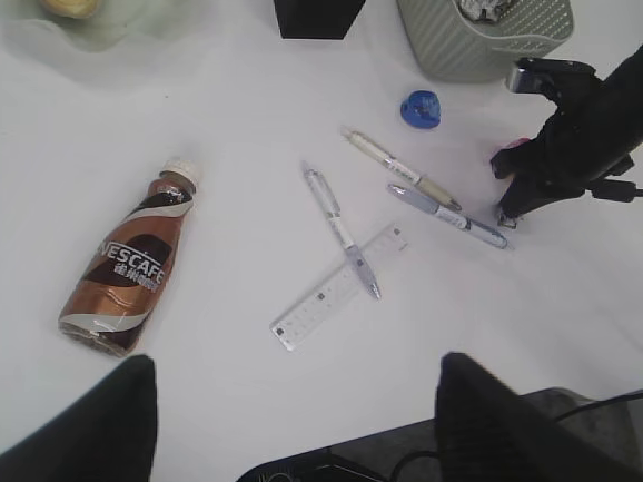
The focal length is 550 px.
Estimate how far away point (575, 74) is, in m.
0.421
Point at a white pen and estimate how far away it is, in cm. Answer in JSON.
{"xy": [365, 144], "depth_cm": 55.0}
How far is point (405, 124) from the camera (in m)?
0.581
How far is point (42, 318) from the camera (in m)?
0.423
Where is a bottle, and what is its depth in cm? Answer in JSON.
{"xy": [107, 311], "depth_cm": 38.3}
